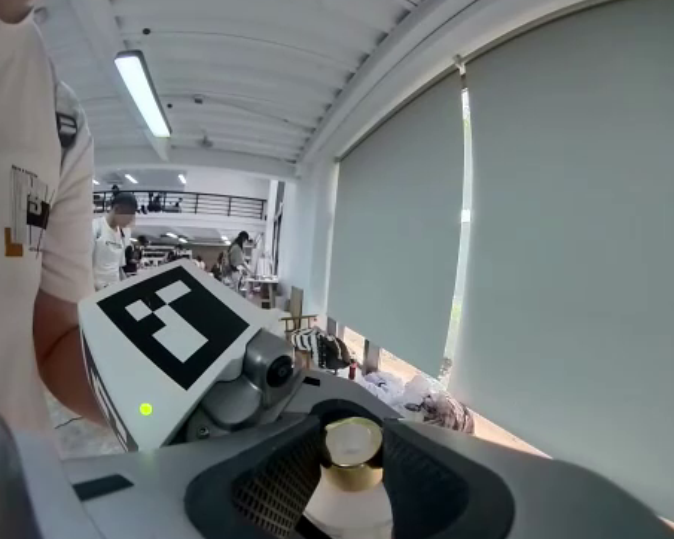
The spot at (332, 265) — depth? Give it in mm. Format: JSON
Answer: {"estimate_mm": 2546}
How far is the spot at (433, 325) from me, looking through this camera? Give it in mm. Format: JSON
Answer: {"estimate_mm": 1129}
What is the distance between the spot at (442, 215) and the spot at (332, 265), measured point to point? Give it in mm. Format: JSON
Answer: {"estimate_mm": 1549}
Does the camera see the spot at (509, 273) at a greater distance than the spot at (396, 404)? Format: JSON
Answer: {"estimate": false}
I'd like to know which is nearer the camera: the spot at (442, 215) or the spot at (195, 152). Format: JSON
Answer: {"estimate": "spot at (442, 215)"}
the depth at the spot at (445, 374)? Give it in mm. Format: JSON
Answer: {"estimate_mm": 1002}
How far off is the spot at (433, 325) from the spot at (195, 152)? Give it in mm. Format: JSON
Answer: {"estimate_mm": 3701}
